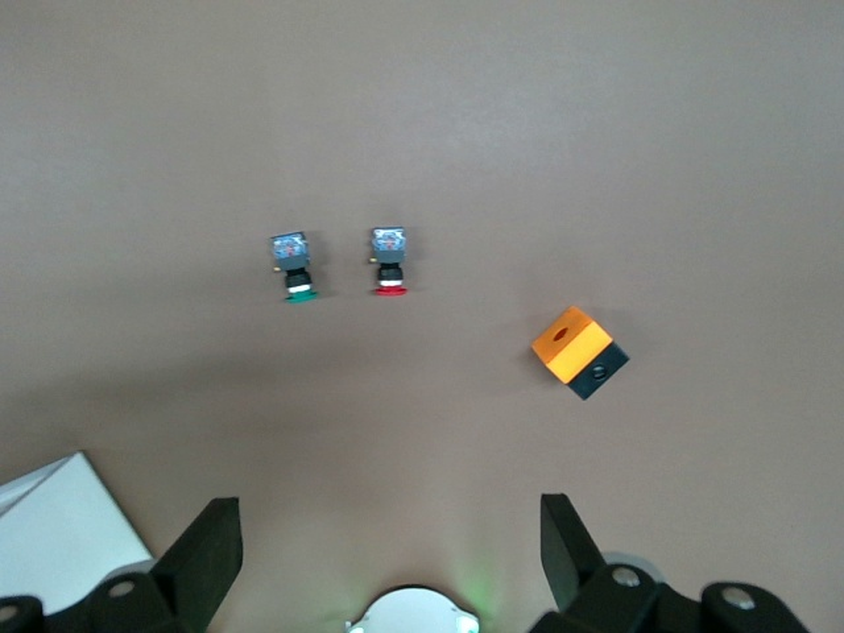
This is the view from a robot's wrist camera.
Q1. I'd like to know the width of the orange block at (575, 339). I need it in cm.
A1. The orange block at (575, 339): about 6.9 cm.

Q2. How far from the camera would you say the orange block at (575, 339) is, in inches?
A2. I'd say 22.1 in.

